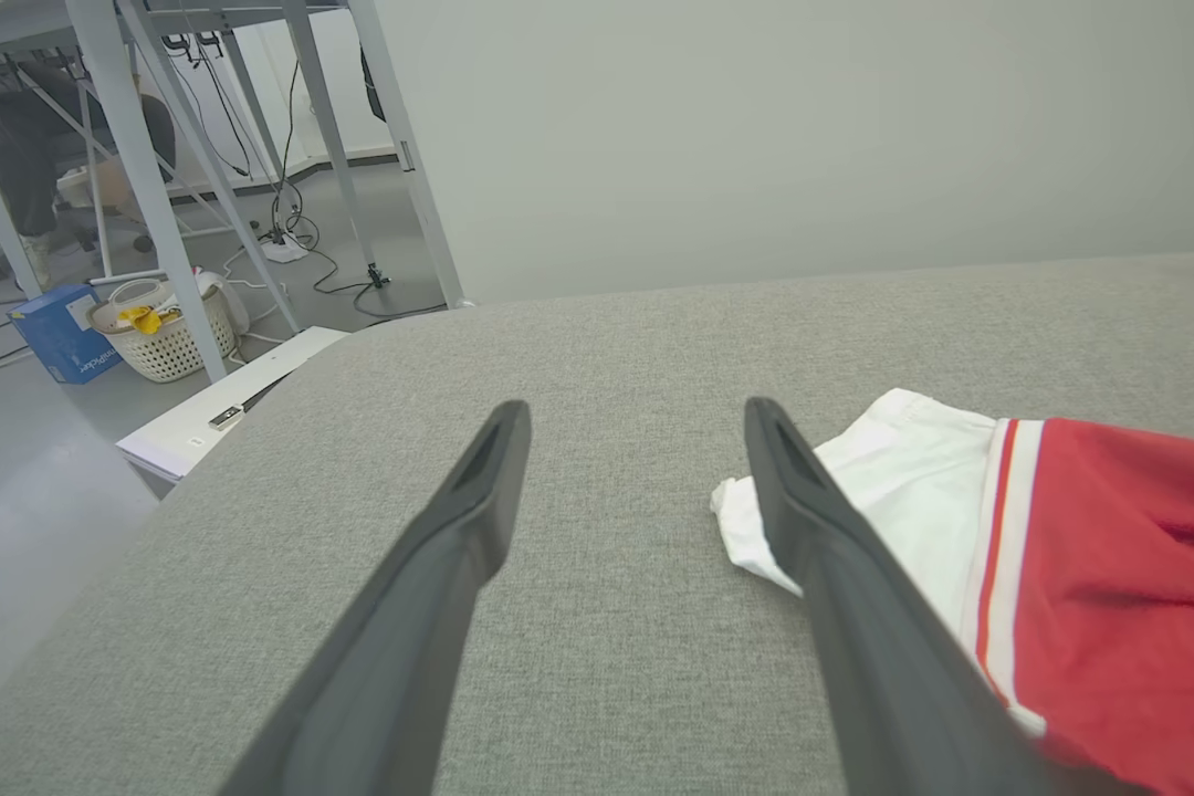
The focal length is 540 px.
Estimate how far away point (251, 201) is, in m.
2.21
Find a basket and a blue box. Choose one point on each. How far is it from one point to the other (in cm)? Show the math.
Basket: at (161, 355), depth ≈ 104.1 cm
Blue box: at (73, 349), depth ≈ 110.6 cm
Difference across the image ≈ 26.5 cm
Depth difference = 110.6 - 104.1 = 6.5 cm
Total distance = √(difference across the image² + depth difference²) = √(26.5² + 6.5²) = 27.3 cm
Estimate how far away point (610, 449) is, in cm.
26.4
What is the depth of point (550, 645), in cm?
18.9
